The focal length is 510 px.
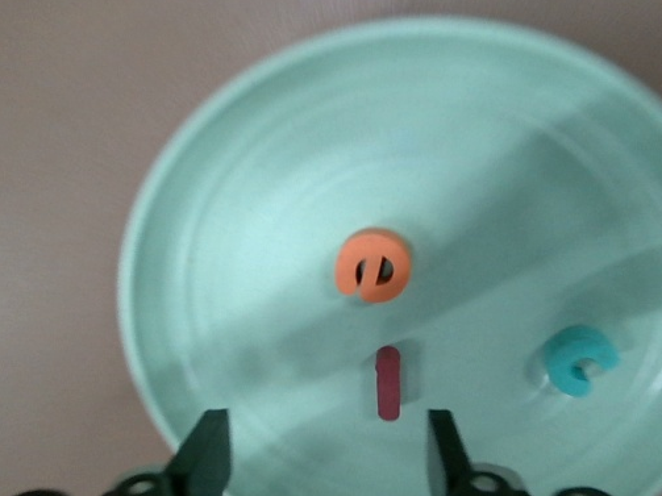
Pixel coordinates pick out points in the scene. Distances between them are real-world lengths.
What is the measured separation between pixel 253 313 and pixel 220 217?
3.9cm

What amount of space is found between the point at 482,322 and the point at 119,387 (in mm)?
152

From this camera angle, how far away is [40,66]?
17.7 centimetres

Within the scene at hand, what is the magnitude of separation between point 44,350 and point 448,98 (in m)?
0.191

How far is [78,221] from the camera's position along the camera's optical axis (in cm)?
19.5

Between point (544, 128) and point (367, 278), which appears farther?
point (367, 278)

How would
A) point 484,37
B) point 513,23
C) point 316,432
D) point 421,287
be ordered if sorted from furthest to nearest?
point 316,432 > point 421,287 > point 513,23 > point 484,37

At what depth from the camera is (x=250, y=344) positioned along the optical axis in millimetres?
194

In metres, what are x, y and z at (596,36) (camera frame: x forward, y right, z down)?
(0.148, 0.080, -0.064)

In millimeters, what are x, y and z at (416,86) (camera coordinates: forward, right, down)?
(148, 25, -48)

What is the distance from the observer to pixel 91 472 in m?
0.240

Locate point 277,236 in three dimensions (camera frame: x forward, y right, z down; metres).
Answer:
(0.178, -0.019, -0.004)

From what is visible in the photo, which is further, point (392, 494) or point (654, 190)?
point (392, 494)

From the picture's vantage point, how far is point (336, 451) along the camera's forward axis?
20.6 cm

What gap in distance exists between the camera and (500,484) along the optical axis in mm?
111

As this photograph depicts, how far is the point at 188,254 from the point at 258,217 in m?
0.027

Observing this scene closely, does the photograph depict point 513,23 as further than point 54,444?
No

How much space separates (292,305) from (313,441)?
0.060m

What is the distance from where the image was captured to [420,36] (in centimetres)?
13.4

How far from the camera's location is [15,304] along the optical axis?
213 mm

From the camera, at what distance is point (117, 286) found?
20.3 cm

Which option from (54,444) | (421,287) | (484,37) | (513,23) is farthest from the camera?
(54,444)

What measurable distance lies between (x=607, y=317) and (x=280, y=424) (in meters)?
0.128
